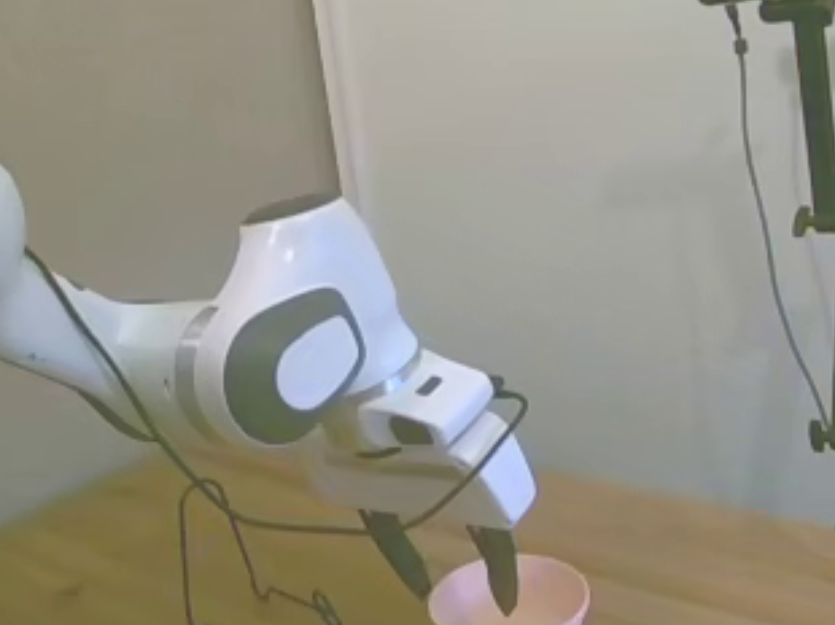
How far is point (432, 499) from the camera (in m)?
0.758
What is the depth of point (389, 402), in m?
0.714
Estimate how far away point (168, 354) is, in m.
0.659
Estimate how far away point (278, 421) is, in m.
0.634
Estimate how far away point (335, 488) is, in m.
0.826
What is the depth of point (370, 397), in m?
0.716
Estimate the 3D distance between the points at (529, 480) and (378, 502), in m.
0.131
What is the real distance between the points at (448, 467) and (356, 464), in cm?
9.3
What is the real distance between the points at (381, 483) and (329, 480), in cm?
5.7
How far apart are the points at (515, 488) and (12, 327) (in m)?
0.339
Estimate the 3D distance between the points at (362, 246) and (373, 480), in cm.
19.2
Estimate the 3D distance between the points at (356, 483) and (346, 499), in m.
0.028
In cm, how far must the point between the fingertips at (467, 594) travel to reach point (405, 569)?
5.3
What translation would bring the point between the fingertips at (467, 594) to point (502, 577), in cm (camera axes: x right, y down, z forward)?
2.4, -2.6, -5.1
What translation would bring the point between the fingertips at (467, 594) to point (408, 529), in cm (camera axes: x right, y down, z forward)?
-4.7, -4.8, 1.2
